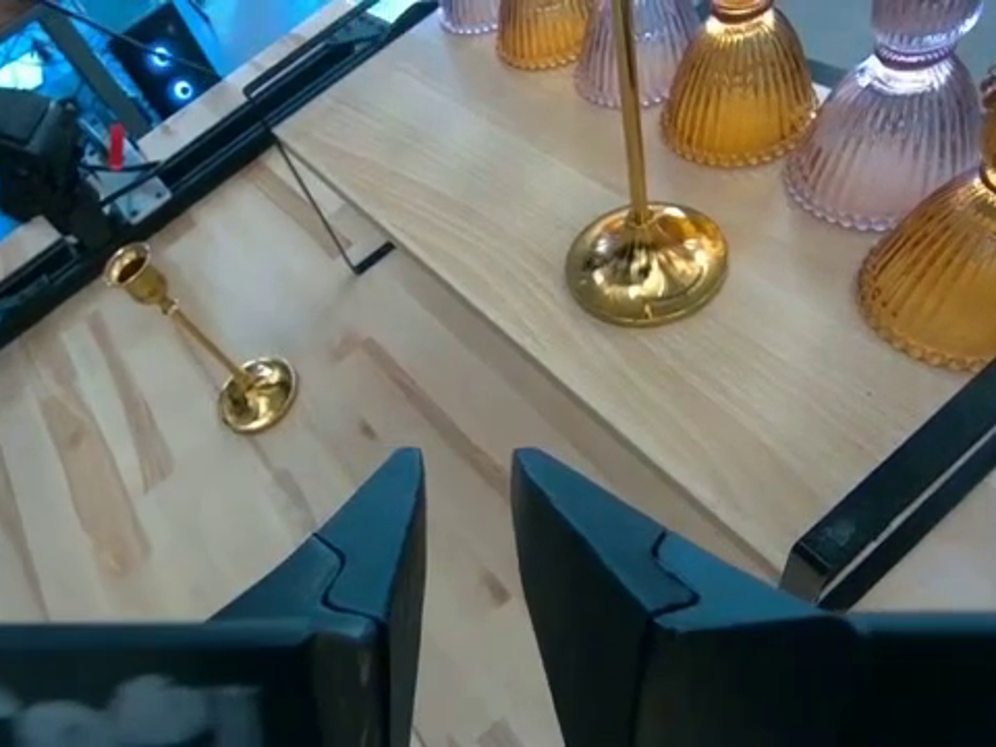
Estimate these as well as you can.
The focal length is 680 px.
the gold candlestick at [258, 395] horizontal side vs hand:
left
remaining stroke from the jaw tips to the end amber holder at [976, 262] (centimetres):
12
lateral correction for the end amber holder at [976, 262] (centimetres; positive means right):
17
Camera frame vertical offset sign from the gripper's centerline for the end amber holder at [976, 262]:
up
gripper advance to level with the gold candlestick at [258, 395] (centimetres):
38
